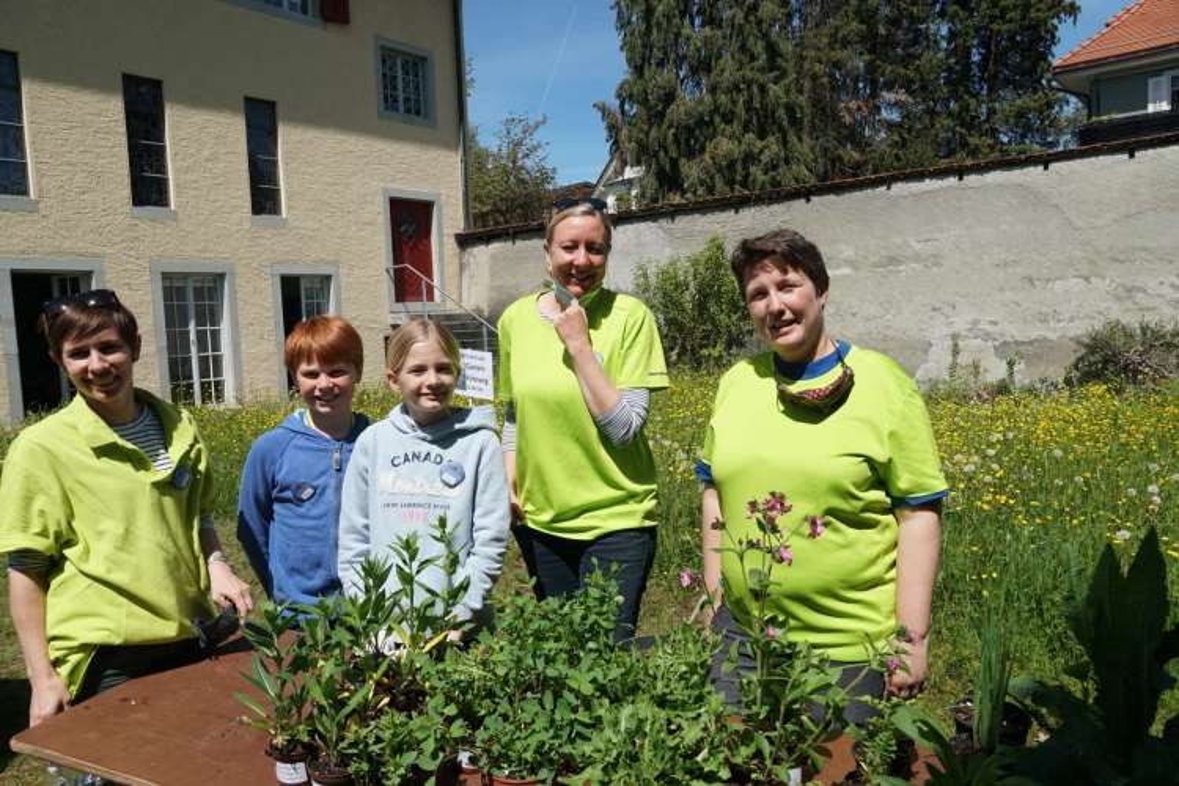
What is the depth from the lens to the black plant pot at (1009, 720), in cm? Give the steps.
Edge pixels: (952, 720), (1031, 720)
Actual size parallel to the image plane ≈ 12.1 cm
Apparent size = 1031 - 952 = 79 px
Focal length ≈ 860 px
Distance = focal length · actual size / apparent size = 860 · 12.1 / 79 = 131.7 cm
